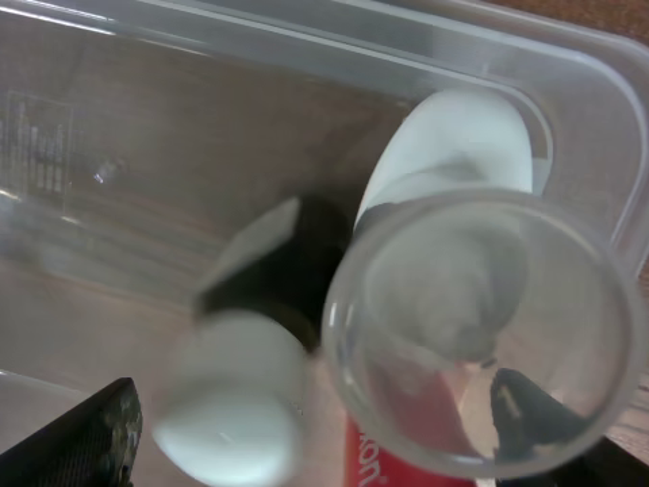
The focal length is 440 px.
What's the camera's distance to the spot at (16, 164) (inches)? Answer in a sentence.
In this image, the depth of the spot at (16, 164) is roughly 7.5 inches.

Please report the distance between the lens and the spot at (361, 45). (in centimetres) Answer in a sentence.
From where the picture was taken, the spot at (361, 45) is about 17.1 centimetres away.

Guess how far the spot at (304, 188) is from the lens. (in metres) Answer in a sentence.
The estimated depth of the spot at (304, 188) from the camera is 0.186 metres.

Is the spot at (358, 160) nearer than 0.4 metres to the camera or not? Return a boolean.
True

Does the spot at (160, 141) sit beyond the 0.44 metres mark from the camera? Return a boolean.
False

